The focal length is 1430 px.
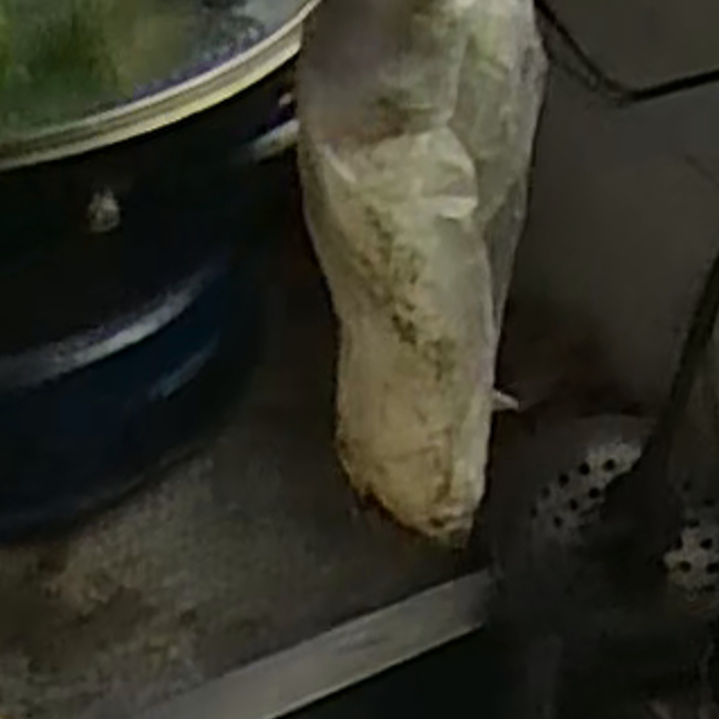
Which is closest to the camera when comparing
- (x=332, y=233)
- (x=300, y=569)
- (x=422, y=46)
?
(x=422, y=46)

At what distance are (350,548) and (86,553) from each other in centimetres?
10.8

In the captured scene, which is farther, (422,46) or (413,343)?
(413,343)

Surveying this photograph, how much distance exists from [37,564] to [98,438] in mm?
58

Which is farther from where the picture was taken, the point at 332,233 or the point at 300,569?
the point at 300,569

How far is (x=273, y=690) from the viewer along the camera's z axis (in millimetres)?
522

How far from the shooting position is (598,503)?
573mm

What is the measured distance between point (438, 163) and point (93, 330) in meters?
0.275

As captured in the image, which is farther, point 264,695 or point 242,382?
point 242,382

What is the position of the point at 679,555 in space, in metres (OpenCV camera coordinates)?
(0.126, 0.077, 0.559)

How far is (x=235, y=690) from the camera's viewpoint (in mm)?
525

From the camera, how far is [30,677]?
535 mm

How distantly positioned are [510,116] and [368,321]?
53 mm

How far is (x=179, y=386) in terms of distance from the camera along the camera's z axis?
1.940ft

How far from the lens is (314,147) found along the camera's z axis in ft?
0.936

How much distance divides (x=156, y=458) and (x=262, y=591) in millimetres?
74

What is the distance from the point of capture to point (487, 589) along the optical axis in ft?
1.841

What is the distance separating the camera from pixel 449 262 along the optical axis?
29.8 centimetres

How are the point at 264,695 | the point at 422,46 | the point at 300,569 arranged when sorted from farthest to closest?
the point at 300,569
the point at 264,695
the point at 422,46

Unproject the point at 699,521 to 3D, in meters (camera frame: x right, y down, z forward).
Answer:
(0.137, 0.065, 0.573)

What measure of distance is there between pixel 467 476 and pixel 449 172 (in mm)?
85

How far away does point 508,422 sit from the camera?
58.9 cm

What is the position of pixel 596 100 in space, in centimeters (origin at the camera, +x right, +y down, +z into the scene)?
(8.6, -9.4, 51.7)
